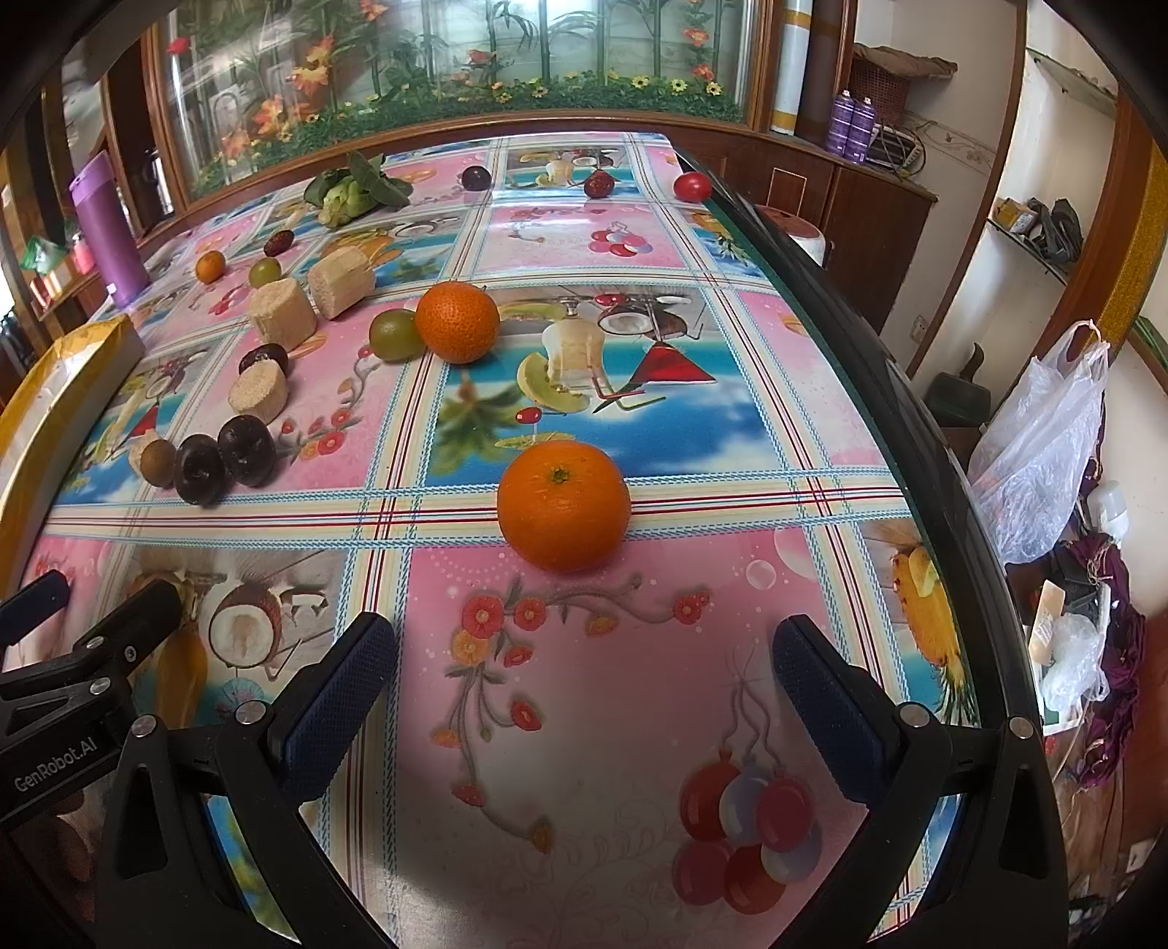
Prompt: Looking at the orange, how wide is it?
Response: 3.4 cm.

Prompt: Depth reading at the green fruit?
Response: 16.8 cm.

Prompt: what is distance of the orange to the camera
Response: 10.6 cm.

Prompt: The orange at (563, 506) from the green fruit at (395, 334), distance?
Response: 11.7 cm.

